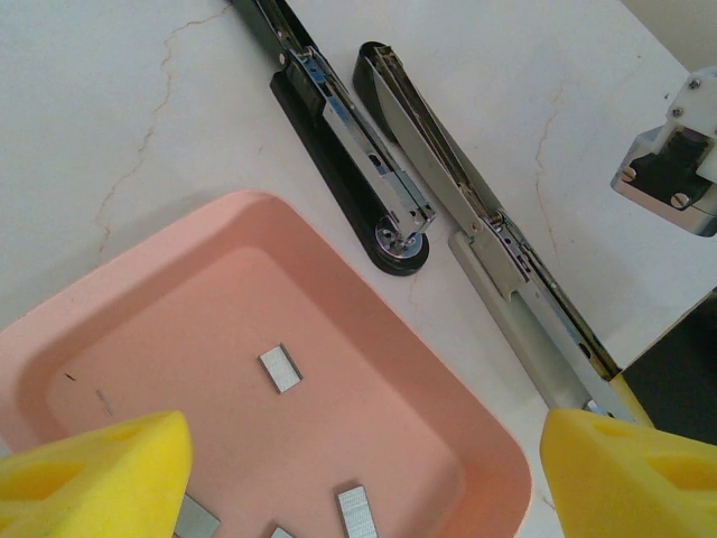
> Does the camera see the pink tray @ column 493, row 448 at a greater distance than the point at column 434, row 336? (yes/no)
no
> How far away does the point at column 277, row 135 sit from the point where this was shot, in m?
0.267 metres
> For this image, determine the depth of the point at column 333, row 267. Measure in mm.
200 millimetres
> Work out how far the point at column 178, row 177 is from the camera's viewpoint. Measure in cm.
23.6 centimetres
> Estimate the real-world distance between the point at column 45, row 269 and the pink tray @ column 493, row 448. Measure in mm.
216 millimetres
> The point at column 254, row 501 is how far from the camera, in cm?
18.3 centimetres
